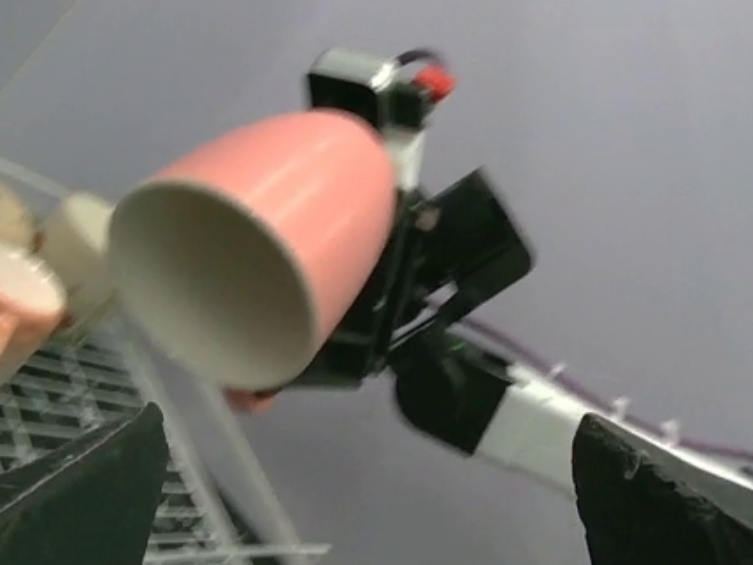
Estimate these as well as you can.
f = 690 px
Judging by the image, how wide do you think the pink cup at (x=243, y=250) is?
Around 74 millimeters across.

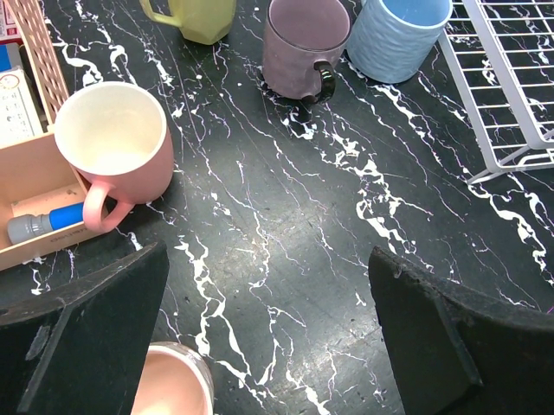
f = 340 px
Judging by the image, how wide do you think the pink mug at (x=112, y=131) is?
Around 72 millimeters across.

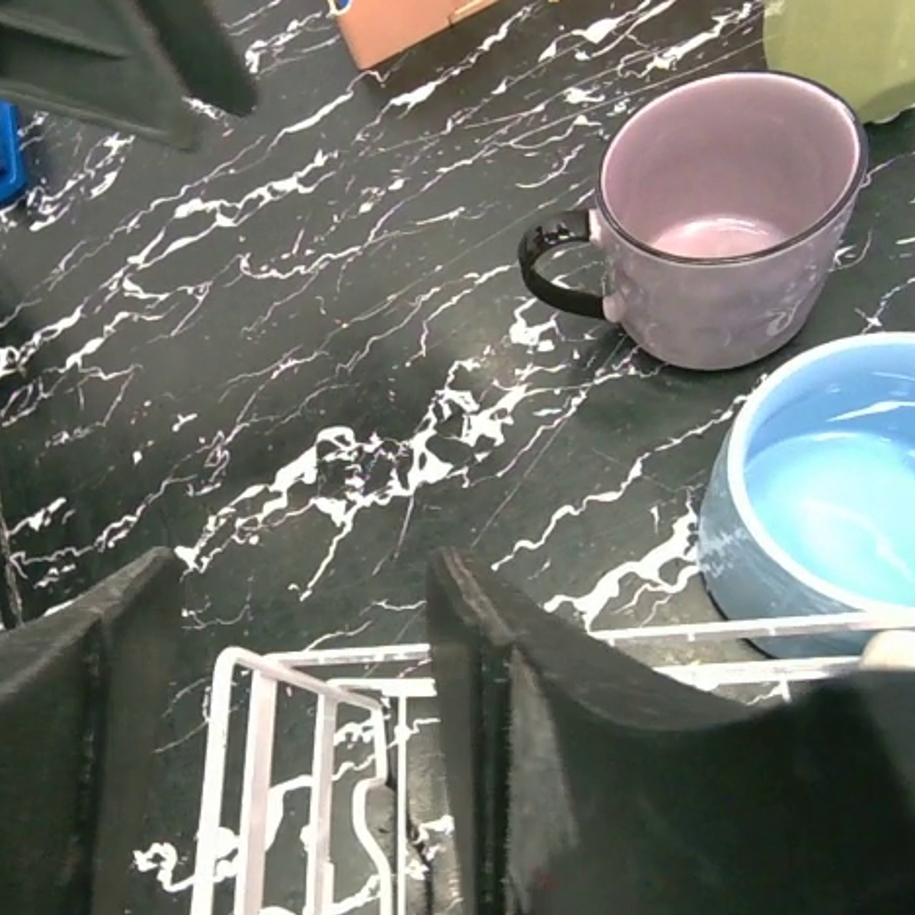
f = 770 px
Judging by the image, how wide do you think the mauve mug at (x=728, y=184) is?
Around 92 millimeters across.

